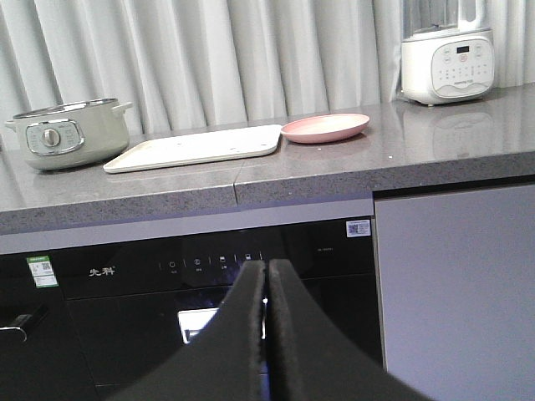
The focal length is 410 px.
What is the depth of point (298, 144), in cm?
88.8
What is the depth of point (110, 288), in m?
0.80
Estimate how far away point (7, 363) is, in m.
0.87
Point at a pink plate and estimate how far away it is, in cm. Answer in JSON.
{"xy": [326, 124], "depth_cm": 99.6}
